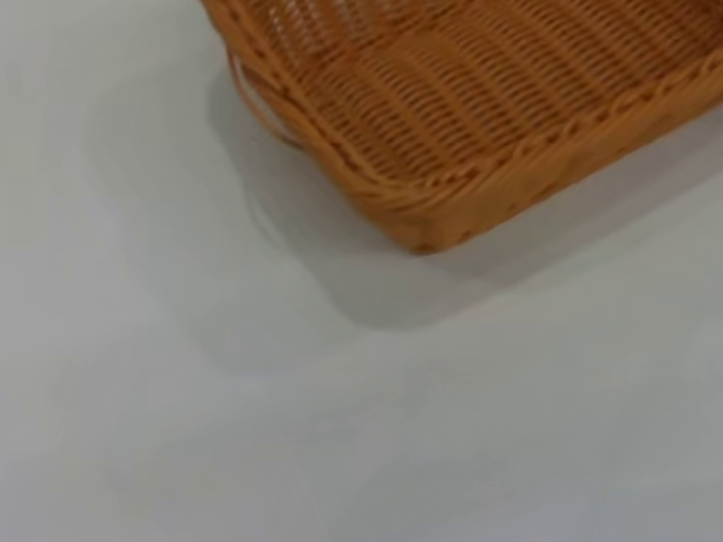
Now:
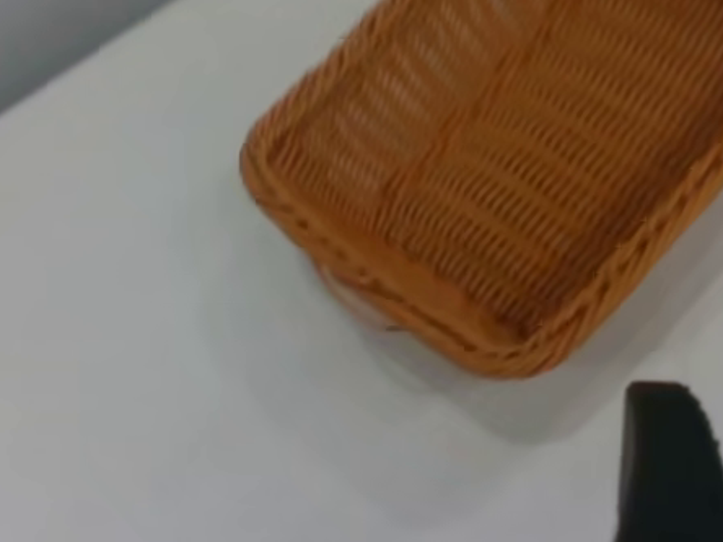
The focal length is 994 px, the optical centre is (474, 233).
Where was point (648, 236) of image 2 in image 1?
[560, 134]
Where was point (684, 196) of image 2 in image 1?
[609, 114]
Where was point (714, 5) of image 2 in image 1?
[687, 6]
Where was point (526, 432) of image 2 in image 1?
[374, 312]
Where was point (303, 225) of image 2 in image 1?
[234, 17]
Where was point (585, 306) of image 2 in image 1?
[478, 170]
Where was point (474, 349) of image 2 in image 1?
[358, 174]
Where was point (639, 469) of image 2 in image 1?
on the gripper
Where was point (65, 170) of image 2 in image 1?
out of view
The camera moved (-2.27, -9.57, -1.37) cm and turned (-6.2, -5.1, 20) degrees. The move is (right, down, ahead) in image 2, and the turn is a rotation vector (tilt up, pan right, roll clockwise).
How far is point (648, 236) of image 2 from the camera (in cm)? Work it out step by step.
In image 1: (560, 134)
Lens distortion: small
With the camera's turn undone = (560, 134) rotated by (6.2, 5.1, -20) degrees = (591, -16)
Disparity in y = -16 - 236 = -252 px
Pixels from centre = -16 - 233 = -249 px
Depth = (focal length · move down - pixels from centre · move ahead) / disparity = (994 · (-9.57) - (-249) · (-1.37)) / (-252) = (-9512.58 - 341.13) / (-252) = -9853.71 / (-252) = 39.1 cm
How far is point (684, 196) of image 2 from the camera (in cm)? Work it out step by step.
In image 1: (609, 114)
Lens distortion: small
With the camera's turn undone = (609, 114) rotated by (6.2, 5.1, -20) degrees = (633, -54)
Disparity in y = -54 - 196 = -250 px
Pixels from centre = -54 - 233 = -287 px
Depth = (focal length · move down - pixels from centre · move ahead) / disparity = (994 · (-9.57) - (-287) · (-1.37)) / (-250) = (-9512.58 - 393.19) / (-250) = -9905.77 / (-250) = 39.6 cm
